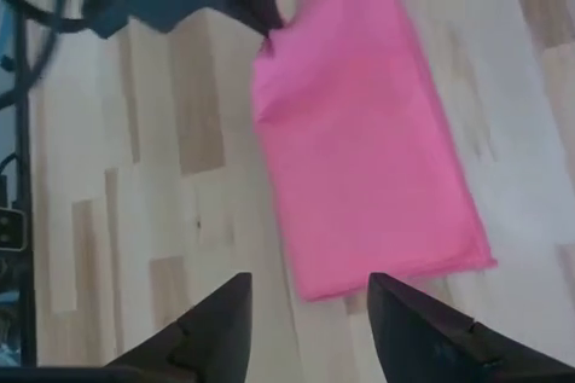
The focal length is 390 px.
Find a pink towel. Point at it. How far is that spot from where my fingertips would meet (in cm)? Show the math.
Where the fingertips would meet: pixel (311, 287), depth: about 10.9 cm
Pink towel: pixel (377, 215), depth: about 31.3 cm
Ahead = object depth - fingertip depth = 31.3 - 10.9 = 20.4 cm
Right of the fingertips: about 7.3 cm
Down from the fingertips: about -2.2 cm
Distance = sqrt(ahead^2 + right^2 + down^2) = sqrt(20.4^2 + 7.3^2 + (-2.2)^2) = 21.8 cm
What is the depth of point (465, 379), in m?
0.061
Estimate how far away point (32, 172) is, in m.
0.432
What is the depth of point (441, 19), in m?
0.322
